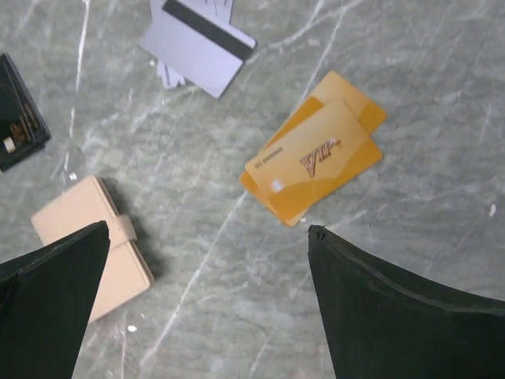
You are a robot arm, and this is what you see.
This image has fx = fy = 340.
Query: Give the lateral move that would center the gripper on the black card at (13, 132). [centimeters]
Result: left by 18.5 centimeters
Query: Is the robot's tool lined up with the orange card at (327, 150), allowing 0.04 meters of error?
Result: no
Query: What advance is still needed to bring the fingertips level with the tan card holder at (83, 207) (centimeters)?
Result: 8.8 centimeters
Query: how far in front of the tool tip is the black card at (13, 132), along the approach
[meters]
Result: 0.160 meters
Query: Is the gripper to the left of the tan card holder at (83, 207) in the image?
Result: no
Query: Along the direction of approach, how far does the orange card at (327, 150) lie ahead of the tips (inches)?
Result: 4.2 inches
